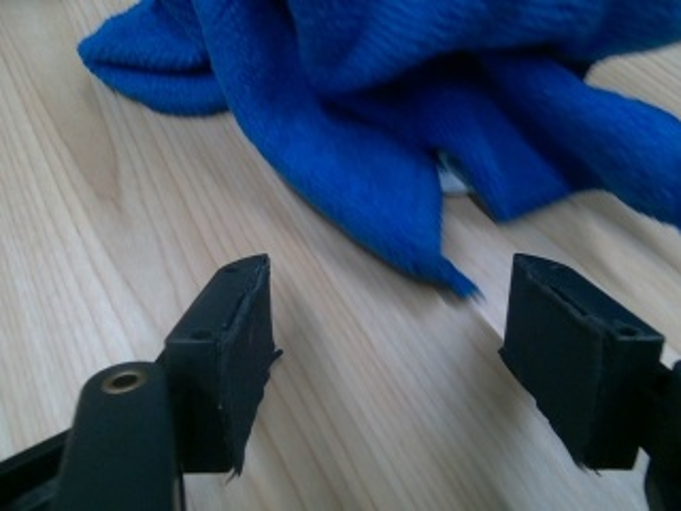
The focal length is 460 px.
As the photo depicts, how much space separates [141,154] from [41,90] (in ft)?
0.155

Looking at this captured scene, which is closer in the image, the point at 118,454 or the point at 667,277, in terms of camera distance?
the point at 118,454

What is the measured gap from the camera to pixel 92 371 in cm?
10.6

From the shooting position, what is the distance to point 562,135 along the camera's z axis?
0.112 meters

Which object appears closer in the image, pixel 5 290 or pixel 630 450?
pixel 630 450

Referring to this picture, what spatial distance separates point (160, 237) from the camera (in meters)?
0.123

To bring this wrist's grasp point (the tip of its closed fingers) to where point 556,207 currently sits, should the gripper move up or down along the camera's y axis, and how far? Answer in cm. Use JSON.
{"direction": "up", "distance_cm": 2.0}

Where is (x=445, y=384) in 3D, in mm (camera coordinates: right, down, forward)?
(24, 29, 104)

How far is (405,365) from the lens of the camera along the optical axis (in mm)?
106

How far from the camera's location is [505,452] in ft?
0.317

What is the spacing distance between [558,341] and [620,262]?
60 mm

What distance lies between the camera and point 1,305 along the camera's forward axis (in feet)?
0.374

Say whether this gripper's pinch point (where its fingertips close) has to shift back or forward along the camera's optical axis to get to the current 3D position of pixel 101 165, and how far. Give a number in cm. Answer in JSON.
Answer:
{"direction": "forward", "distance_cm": 2.3}

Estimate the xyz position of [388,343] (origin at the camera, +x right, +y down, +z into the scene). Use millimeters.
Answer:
(11, 21, 109)

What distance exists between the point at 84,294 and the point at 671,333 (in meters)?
0.144

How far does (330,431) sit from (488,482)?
3.4cm

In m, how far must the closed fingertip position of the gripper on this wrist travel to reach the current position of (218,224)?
0.048

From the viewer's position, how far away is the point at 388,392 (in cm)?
10.3

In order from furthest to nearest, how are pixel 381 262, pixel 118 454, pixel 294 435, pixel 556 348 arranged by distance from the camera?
pixel 381 262, pixel 294 435, pixel 556 348, pixel 118 454

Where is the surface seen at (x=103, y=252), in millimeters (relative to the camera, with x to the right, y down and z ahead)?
(-62, -1, 121)

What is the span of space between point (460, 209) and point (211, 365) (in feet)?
0.284

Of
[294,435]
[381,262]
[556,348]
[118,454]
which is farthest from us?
[381,262]

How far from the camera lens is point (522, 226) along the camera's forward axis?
0.124 metres

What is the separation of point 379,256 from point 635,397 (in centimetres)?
6.6

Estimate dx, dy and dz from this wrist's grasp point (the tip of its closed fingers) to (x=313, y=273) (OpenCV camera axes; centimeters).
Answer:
(-1.8, -0.2, 0.6)

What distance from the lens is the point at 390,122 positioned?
131mm

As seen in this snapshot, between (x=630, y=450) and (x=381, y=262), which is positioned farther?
(x=381, y=262)
